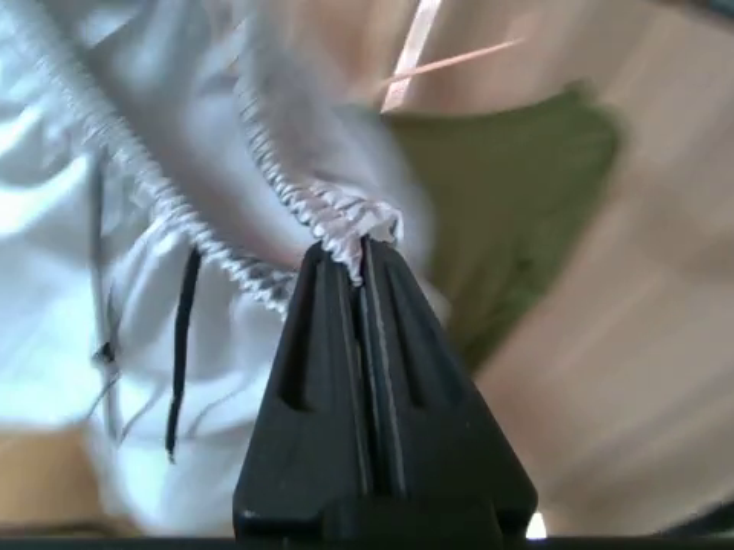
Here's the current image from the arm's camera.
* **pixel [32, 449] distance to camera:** 100.3 cm.
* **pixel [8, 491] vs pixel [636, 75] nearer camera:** Pixel [636, 75].
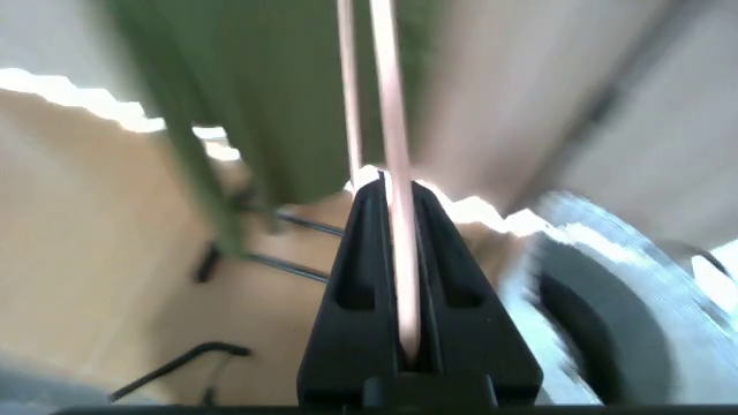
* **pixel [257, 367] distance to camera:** 102.8 cm.
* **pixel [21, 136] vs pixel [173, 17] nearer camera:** Pixel [173, 17].
